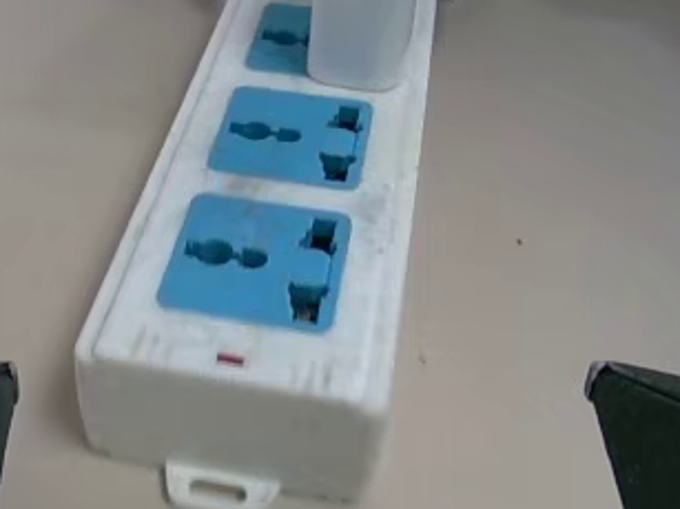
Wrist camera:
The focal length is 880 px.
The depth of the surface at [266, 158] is 8.3 in.
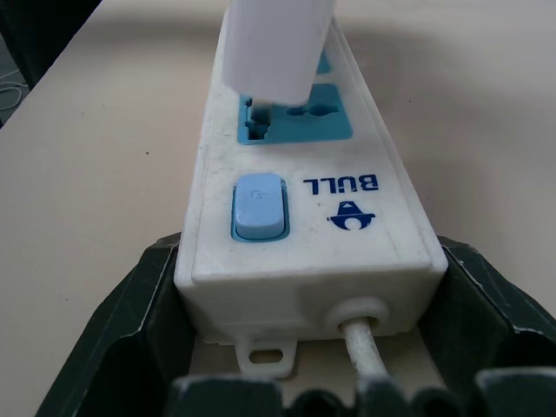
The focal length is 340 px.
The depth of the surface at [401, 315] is 3.0 in.
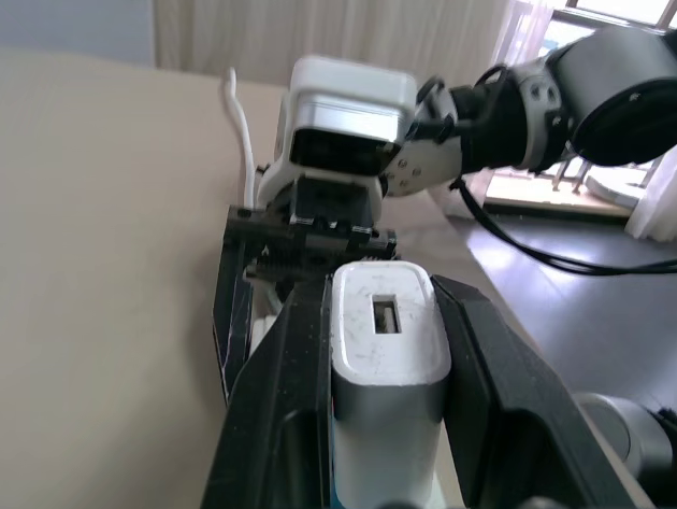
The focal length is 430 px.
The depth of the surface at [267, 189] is 8.2 in.
